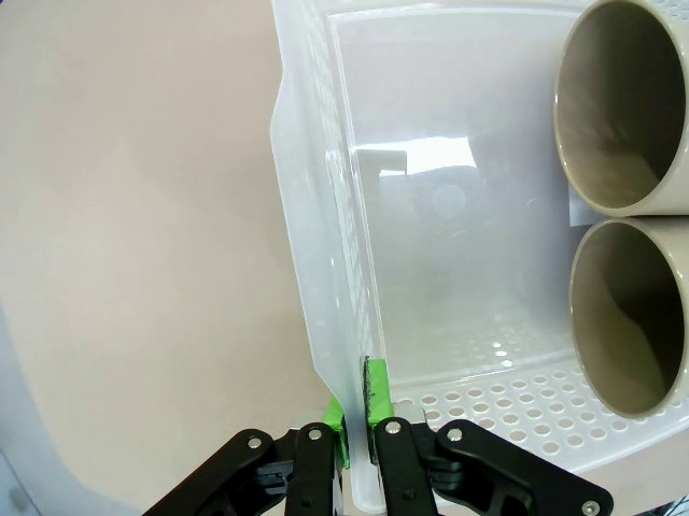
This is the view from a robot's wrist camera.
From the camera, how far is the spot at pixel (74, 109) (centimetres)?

About 23.4cm.

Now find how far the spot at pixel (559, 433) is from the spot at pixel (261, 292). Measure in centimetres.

About 18.3cm.

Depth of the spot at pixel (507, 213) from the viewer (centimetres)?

About 19.1cm.

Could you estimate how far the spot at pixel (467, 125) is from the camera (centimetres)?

About 18.4cm.

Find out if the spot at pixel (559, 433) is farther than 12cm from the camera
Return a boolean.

True

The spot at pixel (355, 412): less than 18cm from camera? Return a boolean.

True

